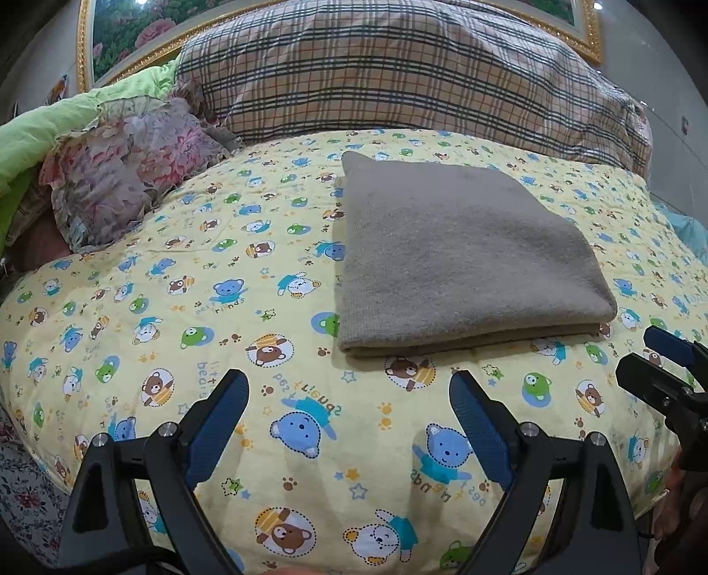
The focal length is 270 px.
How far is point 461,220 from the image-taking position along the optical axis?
7.63 inches

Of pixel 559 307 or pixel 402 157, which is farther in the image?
pixel 402 157

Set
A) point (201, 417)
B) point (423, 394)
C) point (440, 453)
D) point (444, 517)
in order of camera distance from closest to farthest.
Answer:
point (201, 417), point (444, 517), point (440, 453), point (423, 394)

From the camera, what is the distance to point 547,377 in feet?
0.47

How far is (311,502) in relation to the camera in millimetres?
106

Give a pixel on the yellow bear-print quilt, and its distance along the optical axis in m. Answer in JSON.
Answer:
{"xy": [221, 310], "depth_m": 0.207}

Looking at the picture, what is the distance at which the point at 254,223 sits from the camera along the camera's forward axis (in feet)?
1.04

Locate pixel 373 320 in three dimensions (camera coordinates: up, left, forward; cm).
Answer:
(-1.4, -1.5, 16.2)

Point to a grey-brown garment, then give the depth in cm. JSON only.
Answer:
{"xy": [460, 257], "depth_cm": 17.7}

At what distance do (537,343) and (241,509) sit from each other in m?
0.22

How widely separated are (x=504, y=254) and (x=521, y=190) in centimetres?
15.9

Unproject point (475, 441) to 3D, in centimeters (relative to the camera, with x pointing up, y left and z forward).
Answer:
(-5.3, -4.6, 8.2)

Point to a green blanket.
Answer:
(58, 128)

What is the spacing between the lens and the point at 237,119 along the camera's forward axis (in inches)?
19.71

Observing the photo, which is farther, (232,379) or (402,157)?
(402,157)

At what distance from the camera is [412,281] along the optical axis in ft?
0.56

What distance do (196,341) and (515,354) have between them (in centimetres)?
23.2

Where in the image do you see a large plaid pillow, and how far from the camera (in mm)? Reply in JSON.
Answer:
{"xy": [398, 75], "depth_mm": 430}

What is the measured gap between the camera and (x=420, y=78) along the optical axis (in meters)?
0.43

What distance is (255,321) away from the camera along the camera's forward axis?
0.20 meters

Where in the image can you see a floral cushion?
(124, 173)

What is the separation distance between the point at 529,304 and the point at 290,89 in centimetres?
61.0
